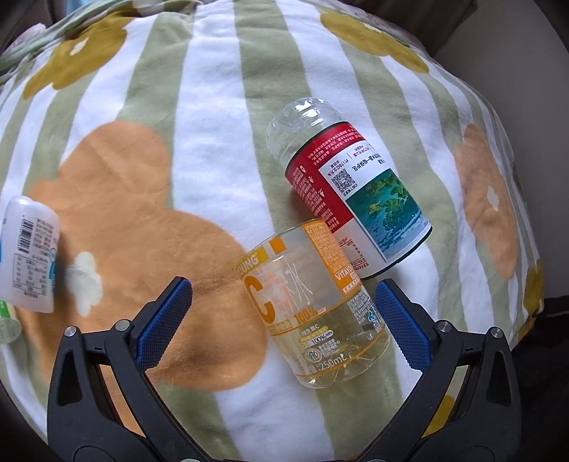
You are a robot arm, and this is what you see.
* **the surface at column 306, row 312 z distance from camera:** 10 cm
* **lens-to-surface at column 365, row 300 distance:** 10 cm
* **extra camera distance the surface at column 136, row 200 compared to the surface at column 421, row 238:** 3 cm
